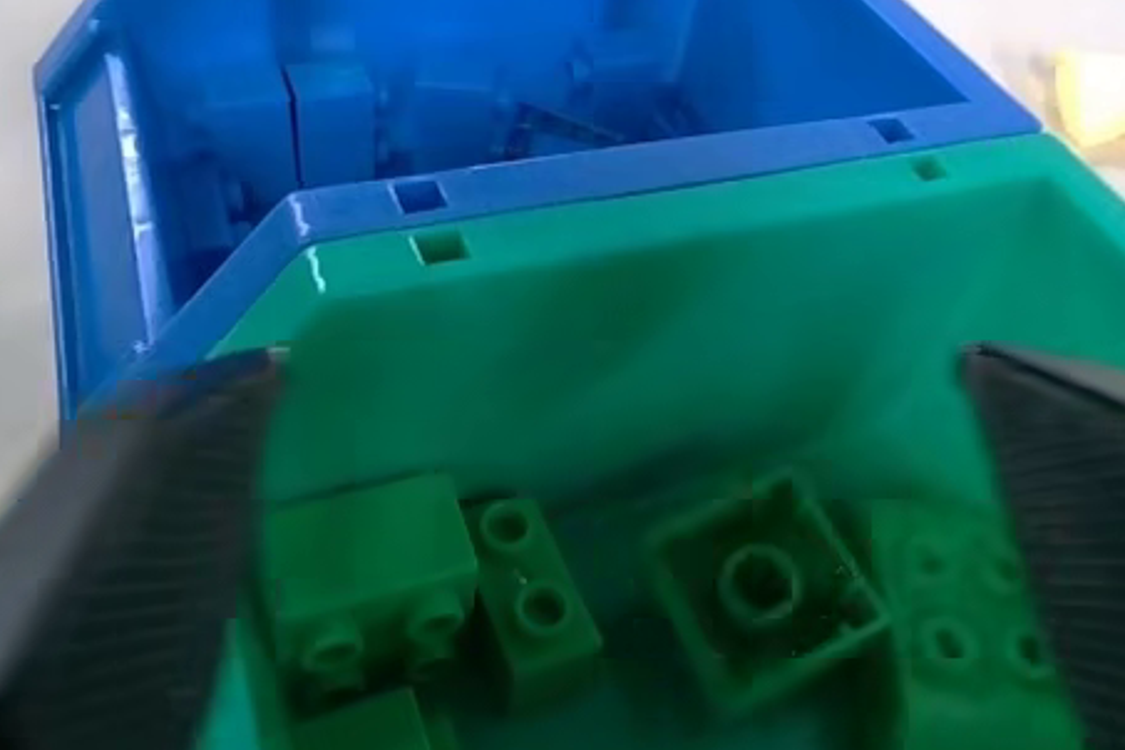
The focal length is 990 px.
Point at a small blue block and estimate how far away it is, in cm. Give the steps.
Pixel: (336, 100)
Edges: (296, 127), (375, 116)
Span in pixels = sqrt((375 - 296)**2 + (127 - 116)**2) = 80 px
Physical span ~ 1.9 cm
Distance from the camera = focal length * physical span / span in pixels = 990 * 1.9 / 80 = 23.5 cm
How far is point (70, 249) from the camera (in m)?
0.19
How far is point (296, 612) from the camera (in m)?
0.14
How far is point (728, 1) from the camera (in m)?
0.26
